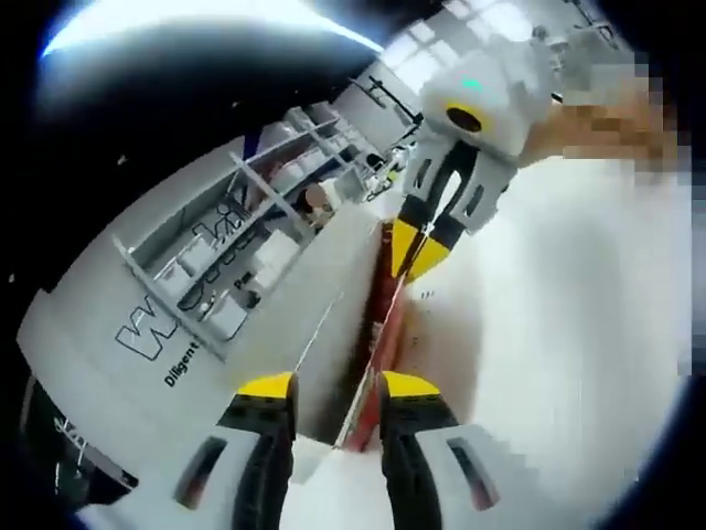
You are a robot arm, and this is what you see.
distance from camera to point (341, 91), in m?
4.21m
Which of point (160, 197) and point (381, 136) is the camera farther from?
point (381, 136)
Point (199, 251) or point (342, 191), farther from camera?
point (342, 191)
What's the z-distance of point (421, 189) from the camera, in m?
0.17m
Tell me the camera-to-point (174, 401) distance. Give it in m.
1.39m
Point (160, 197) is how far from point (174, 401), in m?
2.11m
